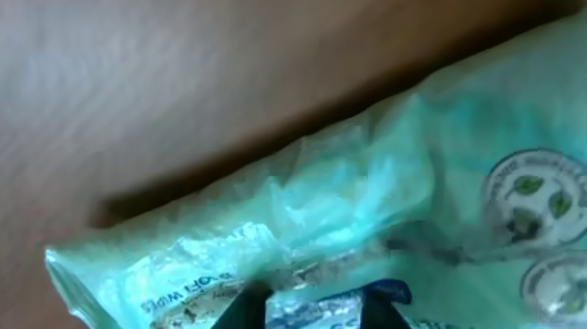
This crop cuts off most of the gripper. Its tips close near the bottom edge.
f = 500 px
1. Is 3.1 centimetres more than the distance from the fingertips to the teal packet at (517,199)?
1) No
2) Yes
1) No
